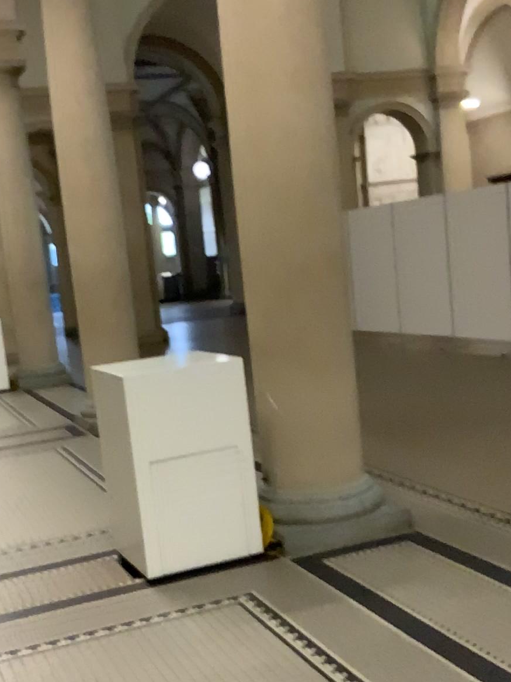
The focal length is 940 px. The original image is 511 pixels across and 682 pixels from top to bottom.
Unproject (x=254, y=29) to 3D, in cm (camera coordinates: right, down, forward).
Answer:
(-1, -147, 452)

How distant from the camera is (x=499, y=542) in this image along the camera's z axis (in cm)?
439

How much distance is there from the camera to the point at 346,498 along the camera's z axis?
15.7 ft

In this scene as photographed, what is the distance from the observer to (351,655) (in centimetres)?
335

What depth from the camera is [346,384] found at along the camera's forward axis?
4.82m

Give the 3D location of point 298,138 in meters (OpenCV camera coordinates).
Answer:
(0.20, -0.96, 4.55)

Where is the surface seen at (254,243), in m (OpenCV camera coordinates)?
(-0.01, -0.47, 4.64)

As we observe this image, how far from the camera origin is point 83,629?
3837 mm

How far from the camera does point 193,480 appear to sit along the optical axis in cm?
440

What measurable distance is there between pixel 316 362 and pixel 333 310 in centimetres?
28

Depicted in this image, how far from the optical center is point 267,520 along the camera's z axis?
15.4 feet

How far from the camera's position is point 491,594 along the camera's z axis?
151 inches

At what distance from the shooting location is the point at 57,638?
12.4 feet
